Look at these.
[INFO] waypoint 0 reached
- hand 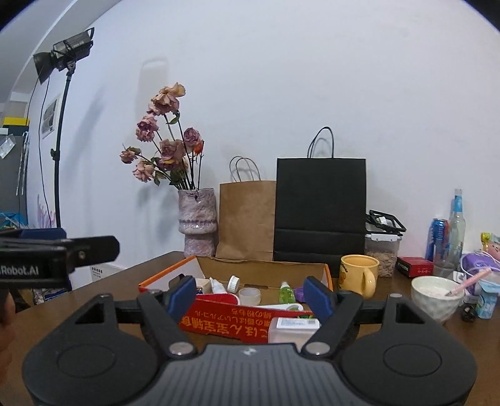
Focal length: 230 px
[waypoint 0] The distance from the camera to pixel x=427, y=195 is 577 mm.
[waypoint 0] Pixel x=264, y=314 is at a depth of 312 mm.
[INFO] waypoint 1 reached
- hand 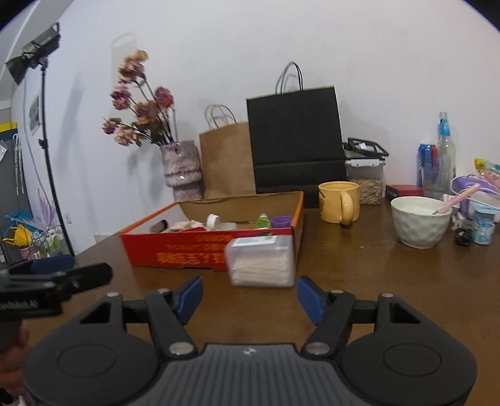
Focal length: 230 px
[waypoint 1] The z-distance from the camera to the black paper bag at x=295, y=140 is 575 mm.
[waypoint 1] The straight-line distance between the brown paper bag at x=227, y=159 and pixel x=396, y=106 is 560 mm.
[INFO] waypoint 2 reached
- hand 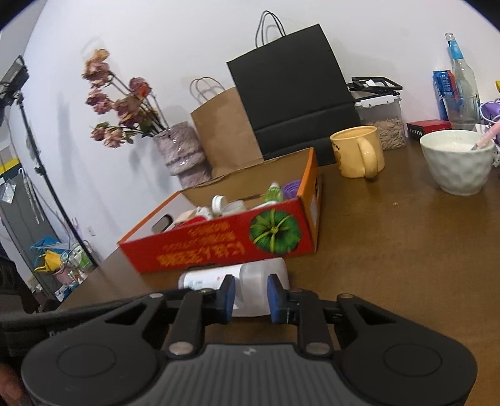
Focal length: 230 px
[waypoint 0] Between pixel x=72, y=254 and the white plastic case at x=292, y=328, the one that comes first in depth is pixel x=72, y=254.
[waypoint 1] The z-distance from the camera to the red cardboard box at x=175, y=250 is 367 mm.
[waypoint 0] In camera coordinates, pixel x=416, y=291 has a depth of 328 mm.
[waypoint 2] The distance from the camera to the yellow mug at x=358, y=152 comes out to 351 mm.
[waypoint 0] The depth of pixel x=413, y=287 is 344 mm.
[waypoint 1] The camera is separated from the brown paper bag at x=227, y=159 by 710 mm.
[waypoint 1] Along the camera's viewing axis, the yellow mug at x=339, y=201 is 460 mm out.
